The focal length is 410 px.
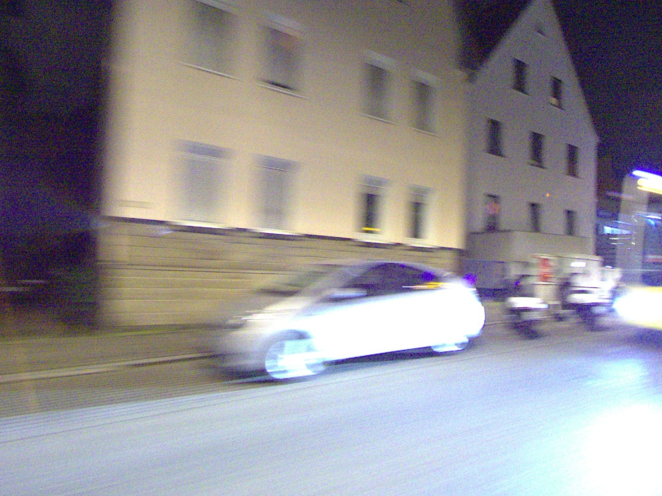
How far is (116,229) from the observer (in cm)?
753

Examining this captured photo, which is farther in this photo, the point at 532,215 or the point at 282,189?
the point at 532,215

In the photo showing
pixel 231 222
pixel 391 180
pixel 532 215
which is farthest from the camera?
pixel 532 215

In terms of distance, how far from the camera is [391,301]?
5879mm

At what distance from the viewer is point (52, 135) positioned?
21.3 meters

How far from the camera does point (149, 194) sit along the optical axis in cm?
769

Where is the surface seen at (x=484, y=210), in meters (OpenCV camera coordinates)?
(6.46, -1.52, 17.55)

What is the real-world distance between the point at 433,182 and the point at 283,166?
4.54 m

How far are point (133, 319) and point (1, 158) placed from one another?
12140 mm

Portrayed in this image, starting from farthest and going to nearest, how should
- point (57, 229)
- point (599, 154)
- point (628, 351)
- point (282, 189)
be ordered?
point (599, 154) > point (57, 229) > point (282, 189) > point (628, 351)

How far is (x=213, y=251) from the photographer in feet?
27.7

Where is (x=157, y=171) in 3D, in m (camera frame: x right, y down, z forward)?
(-3.31, -1.39, 7.72)

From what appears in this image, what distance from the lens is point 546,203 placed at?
1930cm

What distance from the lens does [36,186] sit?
2071 cm

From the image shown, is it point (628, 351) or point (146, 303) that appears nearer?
point (628, 351)

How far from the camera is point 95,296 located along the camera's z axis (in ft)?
25.6

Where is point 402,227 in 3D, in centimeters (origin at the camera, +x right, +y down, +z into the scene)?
(192, -53, 1109)

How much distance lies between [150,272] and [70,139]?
61.8 ft

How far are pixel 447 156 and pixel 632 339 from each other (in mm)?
6435

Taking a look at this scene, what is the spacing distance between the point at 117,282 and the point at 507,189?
1571cm

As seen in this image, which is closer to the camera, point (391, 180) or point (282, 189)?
point (282, 189)

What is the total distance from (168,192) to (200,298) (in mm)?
2109

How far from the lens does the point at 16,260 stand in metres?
13.0
